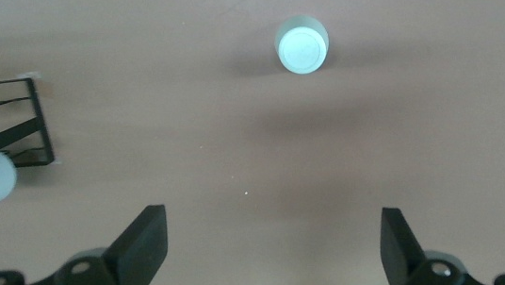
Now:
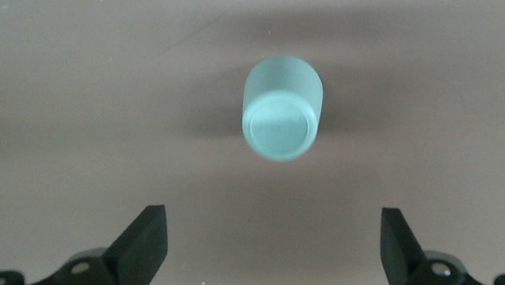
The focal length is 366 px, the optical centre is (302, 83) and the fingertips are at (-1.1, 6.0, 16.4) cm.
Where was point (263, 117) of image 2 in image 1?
[291, 43]
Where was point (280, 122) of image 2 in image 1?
[302, 46]
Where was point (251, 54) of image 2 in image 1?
[279, 15]
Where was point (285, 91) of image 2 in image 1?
[305, 27]
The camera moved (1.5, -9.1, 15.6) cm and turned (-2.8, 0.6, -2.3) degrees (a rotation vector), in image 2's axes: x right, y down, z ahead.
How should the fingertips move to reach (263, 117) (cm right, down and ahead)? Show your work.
Match in image 1: (291, 43)
Lens distortion: small
Without the rotation = (291, 43) rotated by (2.8, -0.6, 2.3) degrees = (289, 24)
Parallax in y = 24 − 117 = -93 px
Pixels from centre = 24 − 83 = -59 px
Depth = (focal length × move down − pixels from centre × move ahead) ÷ parallax = (366 × (-9.1) − (-59) × 15.6) ÷ (-93) = (-3330.6 − (-920.4)) ÷ (-93) = -2410.2 ÷ (-93) = 25.9 cm
Right of the camera = (x − centre x) × depth ÷ focal length = (263 − 302) × 25.9 ÷ 366 = -2.8 cm
Down from the camera = (y − centre y) × depth ÷ focal length = (117 − 83) × 25.9 ÷ 366 = 2.4 cm
From the fingertips = (right, down, depth) − fingertips = (-2.8, 2.4, 25.9) − (-1.1, 6.0, 16.4) = (-1.7, -3.6, 9.5) cm
Between the fingers? no
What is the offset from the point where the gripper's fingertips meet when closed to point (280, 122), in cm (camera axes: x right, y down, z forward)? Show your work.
Match in image 1: (302, 46)
Lens distortion: small
Without the rotation = (302, 46) rotated by (2.8, -0.6, 2.3) degrees = (300, 28)
Parallax in y = 28 − 122 = -94 px
Pixels from centre = 28 − 83 = -55 px
Depth = (focal length × move down − pixels from centre × move ahead) ÷ parallax = (366 × (-9.1) − (-55) × 15.6) ÷ (-94) = (-3330.6 − (-858)) ÷ (-94) = -2472.6 ÷ (-94) = 26.3 cm
Right of the camera = (x − centre x) × depth ÷ focal length = (280 − 302) × 26.3 ÷ 366 = -1.6 cm
Down from the camera = (y − centre y) × depth ÷ focal length = (122 − 83) × 26.3 ÷ 366 = 2.8 cm
From the fingertips = (right, down, depth) − fingertips = (-1.6, 2.8, 26.3) − (-1.1, 6.0, 16.4) = (-0.5, -3.2, 9.9) cm
Between the fingers? no
